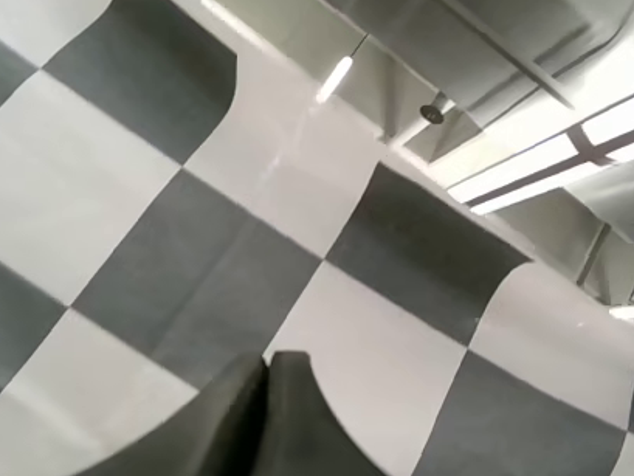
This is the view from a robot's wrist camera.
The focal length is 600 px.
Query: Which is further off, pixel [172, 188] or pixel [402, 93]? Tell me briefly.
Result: Pixel [402, 93] is more distant.
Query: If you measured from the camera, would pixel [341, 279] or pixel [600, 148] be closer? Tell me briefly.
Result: Pixel [341, 279] is nearer.
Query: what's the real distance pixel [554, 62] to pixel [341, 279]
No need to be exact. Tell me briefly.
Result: Around 197 centimeters.
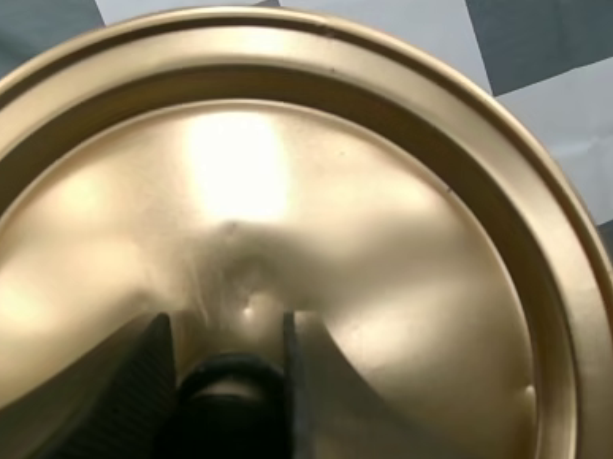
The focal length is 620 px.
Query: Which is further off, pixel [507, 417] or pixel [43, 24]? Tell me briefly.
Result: Pixel [43, 24] is more distant.
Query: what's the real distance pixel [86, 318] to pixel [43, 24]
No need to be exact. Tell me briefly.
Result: Around 50 centimeters.
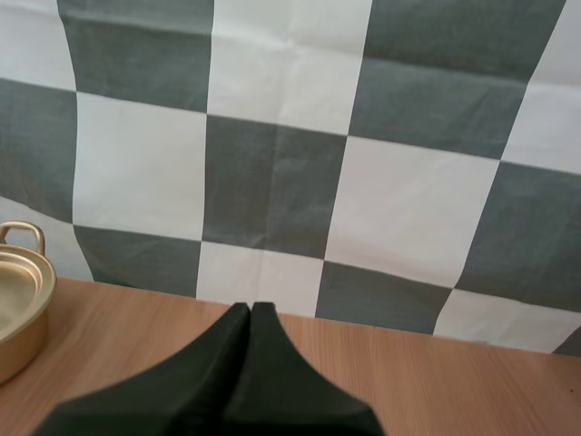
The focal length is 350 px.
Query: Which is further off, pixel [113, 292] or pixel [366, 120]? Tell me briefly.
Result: Pixel [113, 292] is more distant.
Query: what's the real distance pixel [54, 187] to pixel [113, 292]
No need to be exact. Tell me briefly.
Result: Around 15 centimeters.
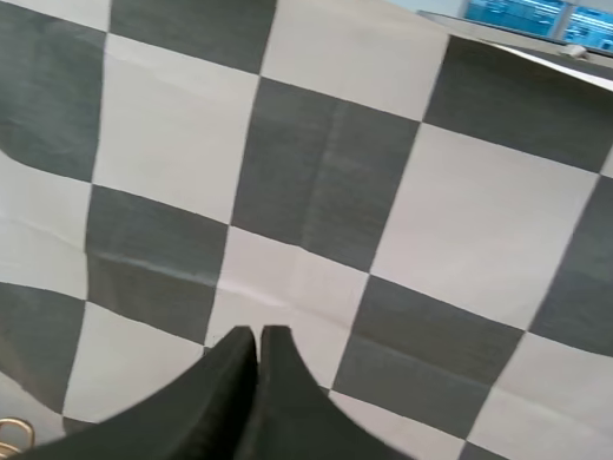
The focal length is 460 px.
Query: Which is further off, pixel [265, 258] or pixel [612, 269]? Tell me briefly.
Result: Pixel [265, 258] is more distant.
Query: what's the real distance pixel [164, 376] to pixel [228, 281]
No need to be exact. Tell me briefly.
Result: Around 16 centimeters.
